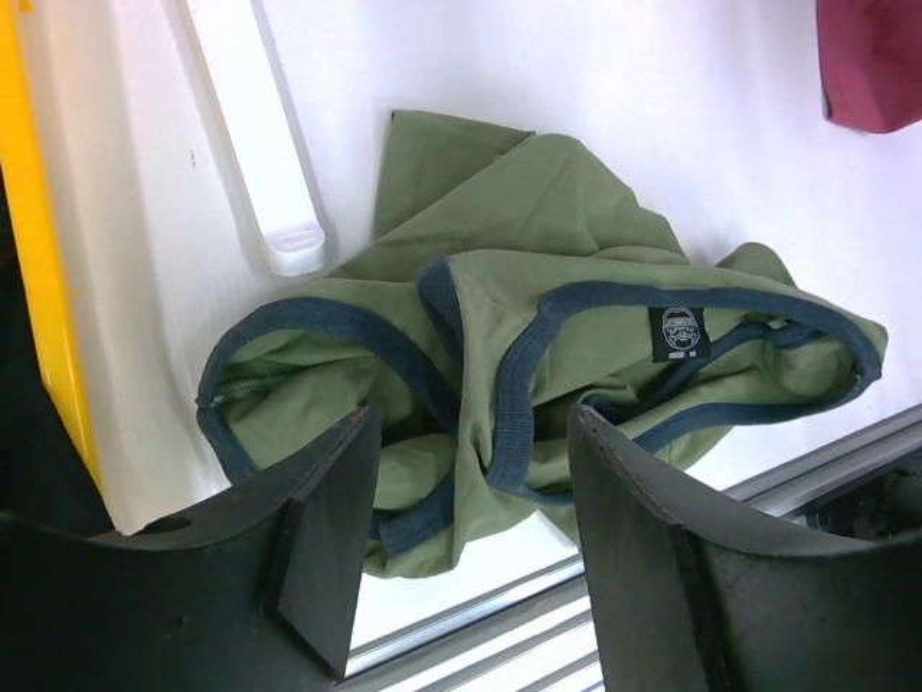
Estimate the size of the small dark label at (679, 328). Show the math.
Real size: about 3.0 cm
Opposite edges: (678, 308), (682, 359)
Size in the image = sqrt((682 - 678)^2 + (359 - 308)^2) = 51 px
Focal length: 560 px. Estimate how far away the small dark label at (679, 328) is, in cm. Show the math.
Distance = focal length * real size / size in the image = 560 * 3.0 / 51 = 32.9 cm
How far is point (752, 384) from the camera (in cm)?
35.8
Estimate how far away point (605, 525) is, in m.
0.106
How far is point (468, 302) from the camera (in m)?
0.223
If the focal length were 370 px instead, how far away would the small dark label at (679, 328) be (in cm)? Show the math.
Distance = focal length * real size / size in the image = 370 * 3.0 / 51 = 21.8 cm
